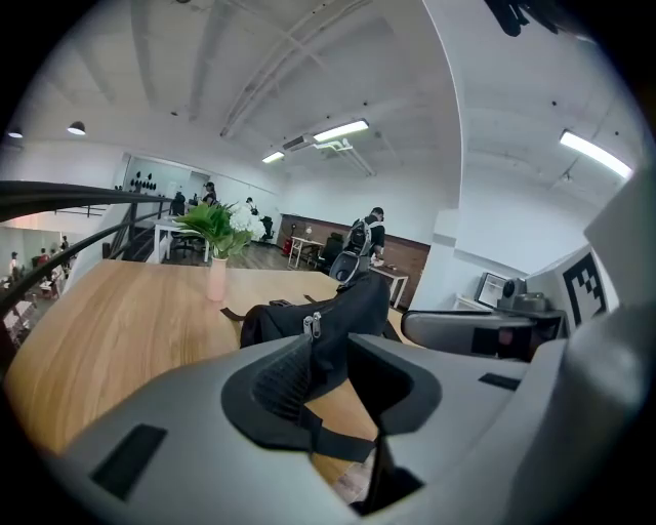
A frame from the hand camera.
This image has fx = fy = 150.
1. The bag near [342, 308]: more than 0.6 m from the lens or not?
no
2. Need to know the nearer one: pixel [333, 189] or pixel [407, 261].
pixel [407, 261]
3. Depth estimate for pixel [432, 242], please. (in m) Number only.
2.46
